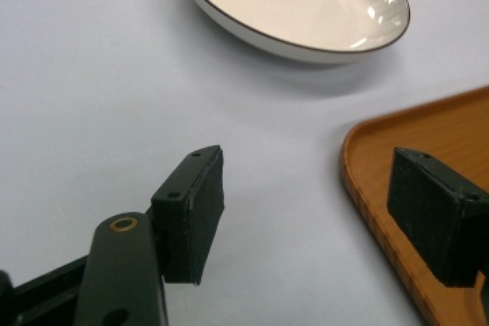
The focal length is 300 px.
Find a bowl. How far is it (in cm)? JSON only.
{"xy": [315, 26], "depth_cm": 24.0}
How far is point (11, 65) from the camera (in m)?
0.156
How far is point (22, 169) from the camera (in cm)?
13.1
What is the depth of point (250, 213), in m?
0.147
